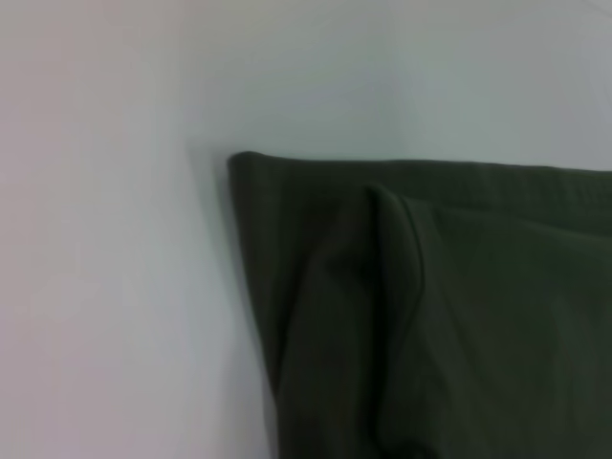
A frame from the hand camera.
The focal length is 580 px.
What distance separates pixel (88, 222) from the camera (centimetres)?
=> Its depth is about 17.9 cm.
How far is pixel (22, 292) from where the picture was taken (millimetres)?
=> I'd say 162 mm.
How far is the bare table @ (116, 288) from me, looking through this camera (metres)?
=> The bare table @ (116, 288) sits about 0.176 m away.
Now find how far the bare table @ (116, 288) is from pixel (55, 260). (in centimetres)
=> My estimate is 1.9 cm.
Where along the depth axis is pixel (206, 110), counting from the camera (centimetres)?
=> 21.6 cm from the camera.
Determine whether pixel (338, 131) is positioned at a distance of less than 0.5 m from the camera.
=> Yep.
